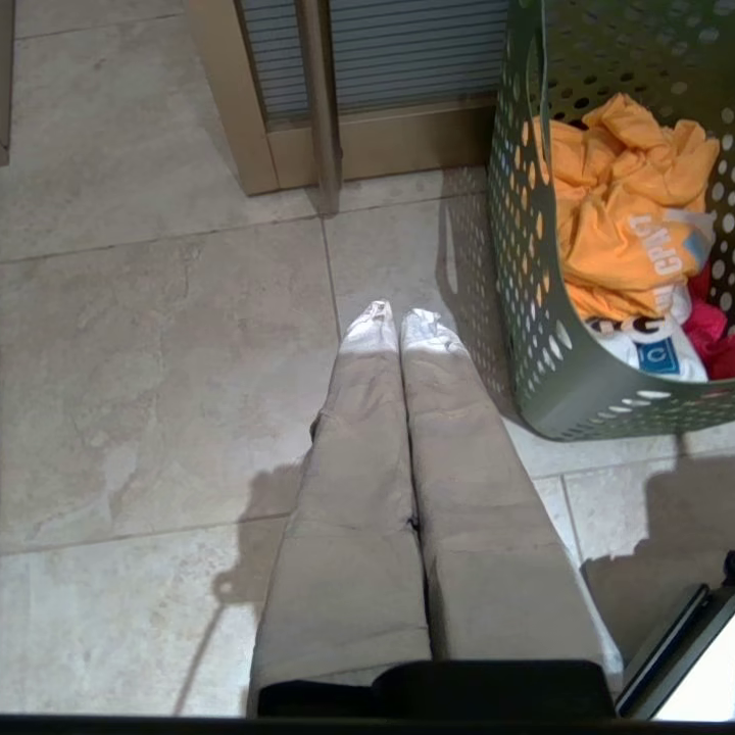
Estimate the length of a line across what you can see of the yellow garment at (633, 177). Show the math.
Real size ≈ 21.3 cm
Edges: (633, 102), (633, 315)
Apparent size = 315 - 102 = 213 px
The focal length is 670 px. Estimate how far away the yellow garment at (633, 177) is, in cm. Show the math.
Depth = focal length * real size / apparent size = 670 * 21.3 / 213 = 67.0 cm
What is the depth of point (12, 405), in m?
0.755
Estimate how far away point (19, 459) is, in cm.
72.7
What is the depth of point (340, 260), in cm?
76.5
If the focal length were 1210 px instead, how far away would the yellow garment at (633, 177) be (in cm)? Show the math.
Depth = focal length * real size / apparent size = 1210 * 21.3 / 213 = 121.0 cm
